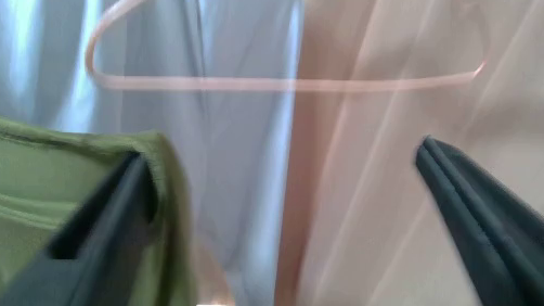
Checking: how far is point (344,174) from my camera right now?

Approx. 22 inches

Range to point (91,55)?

Approx. 16 inches

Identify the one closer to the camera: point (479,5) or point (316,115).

Point (479,5)

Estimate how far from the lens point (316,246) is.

Approx. 25 inches

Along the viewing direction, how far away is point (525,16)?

Approx. 15 inches

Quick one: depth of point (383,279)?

Approx. 24 inches

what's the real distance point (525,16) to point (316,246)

Approx. 18 inches

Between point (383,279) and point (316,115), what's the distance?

Approx. 12 inches

